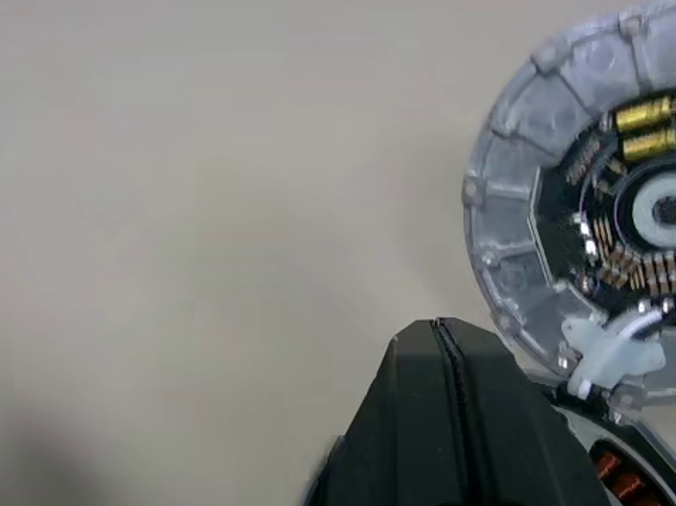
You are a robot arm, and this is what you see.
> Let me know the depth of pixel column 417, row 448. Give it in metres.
0.061 m, roughly.
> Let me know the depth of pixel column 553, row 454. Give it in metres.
0.062 m, roughly.
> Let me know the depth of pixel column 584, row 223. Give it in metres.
0.130 m, roughly.
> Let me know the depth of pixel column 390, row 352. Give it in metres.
0.081 m, roughly.
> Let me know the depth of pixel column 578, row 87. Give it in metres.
0.120 m, roughly.
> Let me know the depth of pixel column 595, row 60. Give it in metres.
0.117 m, roughly.
